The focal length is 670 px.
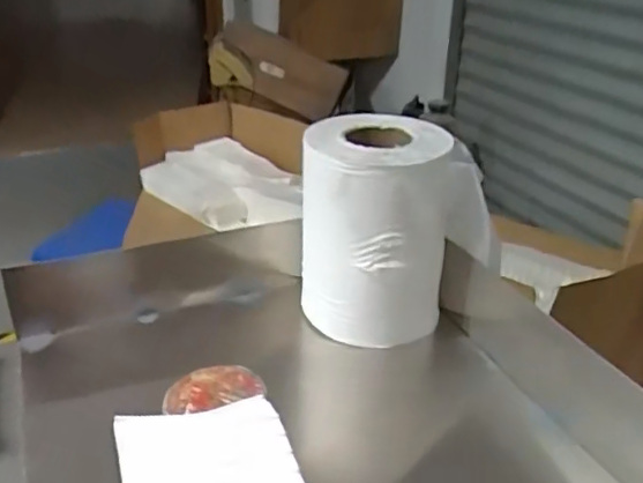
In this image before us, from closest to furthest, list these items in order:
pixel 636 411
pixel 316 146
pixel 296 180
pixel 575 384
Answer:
pixel 636 411, pixel 575 384, pixel 316 146, pixel 296 180

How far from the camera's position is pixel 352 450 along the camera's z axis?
0.854 m

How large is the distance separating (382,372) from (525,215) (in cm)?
169.2

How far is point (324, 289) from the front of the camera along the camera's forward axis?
772 mm

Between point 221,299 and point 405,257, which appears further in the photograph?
point 221,299

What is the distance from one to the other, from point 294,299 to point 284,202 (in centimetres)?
115.9

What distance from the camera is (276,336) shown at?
88.8 centimetres

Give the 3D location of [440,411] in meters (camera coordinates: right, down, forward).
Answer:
(0.142, 0.204, 0.803)

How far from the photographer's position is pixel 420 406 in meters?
0.813

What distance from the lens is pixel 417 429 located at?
820 millimetres

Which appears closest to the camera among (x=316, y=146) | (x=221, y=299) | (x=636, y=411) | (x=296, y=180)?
(x=636, y=411)

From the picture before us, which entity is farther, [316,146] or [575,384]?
[316,146]

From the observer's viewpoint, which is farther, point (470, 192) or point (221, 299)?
point (221, 299)

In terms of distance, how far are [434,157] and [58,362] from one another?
2.150 ft

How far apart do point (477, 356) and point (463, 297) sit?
0.287 ft

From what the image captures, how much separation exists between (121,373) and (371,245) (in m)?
0.490

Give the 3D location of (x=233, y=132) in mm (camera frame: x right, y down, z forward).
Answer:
(-334, -415, 2553)

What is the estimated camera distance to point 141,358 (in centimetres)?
98.9

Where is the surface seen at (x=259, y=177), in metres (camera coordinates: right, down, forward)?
(-0.208, -0.213, 2.235)

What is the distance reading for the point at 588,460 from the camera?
615 mm

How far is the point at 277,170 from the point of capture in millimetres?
2298

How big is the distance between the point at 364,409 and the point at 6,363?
1.730 meters

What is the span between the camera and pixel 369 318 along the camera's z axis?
781 mm
